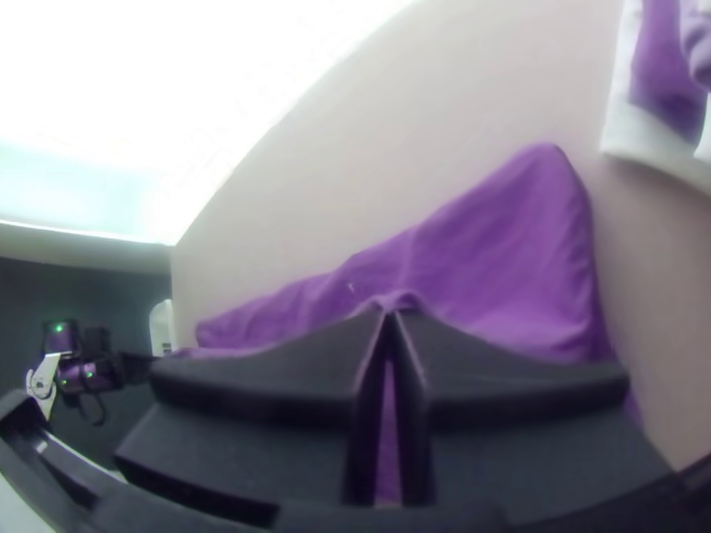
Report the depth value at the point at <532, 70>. 6.2 inches
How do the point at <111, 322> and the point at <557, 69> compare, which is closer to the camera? The point at <557, 69>
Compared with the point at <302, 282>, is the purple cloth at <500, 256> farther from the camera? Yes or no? No
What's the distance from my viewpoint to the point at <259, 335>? 14.5 inches
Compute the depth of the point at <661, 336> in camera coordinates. 4.4 inches
